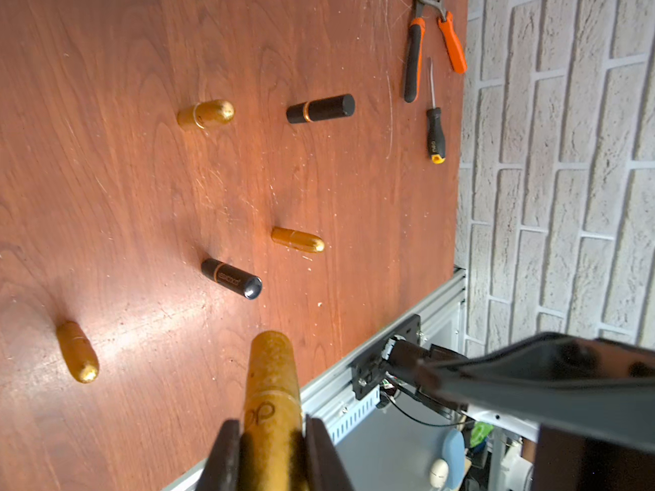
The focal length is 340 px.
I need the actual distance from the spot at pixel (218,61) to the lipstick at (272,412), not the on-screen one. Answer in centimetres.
around 31.7 cm
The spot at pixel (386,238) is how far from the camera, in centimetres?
around 57.8 cm
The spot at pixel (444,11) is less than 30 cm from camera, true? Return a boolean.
false
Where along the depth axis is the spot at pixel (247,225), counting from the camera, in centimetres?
around 36.7 cm
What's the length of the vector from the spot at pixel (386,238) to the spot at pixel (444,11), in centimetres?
around 35.5 cm
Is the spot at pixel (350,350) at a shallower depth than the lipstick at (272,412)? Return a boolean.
false
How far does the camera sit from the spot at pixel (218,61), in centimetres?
around 30.9 cm
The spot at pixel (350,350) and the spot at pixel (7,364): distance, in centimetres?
around 43.6 cm
